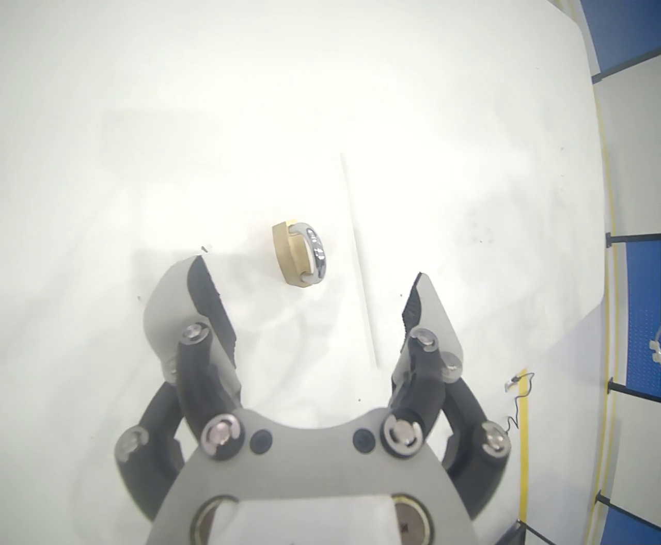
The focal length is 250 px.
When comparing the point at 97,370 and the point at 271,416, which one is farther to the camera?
the point at 271,416

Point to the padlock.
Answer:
(299, 254)

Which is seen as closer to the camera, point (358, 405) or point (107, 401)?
point (107, 401)

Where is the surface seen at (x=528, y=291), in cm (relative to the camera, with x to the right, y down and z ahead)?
(29.7, 2.7, 34.2)

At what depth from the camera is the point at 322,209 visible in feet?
0.65

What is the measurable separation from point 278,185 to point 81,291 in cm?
14.0

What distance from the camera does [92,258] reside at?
0.452ft

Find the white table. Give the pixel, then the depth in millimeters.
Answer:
[154,128], 148 millimeters

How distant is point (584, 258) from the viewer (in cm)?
44.1

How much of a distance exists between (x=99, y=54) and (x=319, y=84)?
0.484 feet

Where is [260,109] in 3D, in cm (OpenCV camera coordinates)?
(-4.4, -11.8, 17.5)

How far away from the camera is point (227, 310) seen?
6.80 inches

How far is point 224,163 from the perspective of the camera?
167 mm

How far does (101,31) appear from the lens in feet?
0.43

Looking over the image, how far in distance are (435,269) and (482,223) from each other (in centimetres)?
9.6

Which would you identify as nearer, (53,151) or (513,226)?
(53,151)

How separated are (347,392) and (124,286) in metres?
0.19

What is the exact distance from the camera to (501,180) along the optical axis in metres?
0.30

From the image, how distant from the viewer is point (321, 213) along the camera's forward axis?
19.9cm
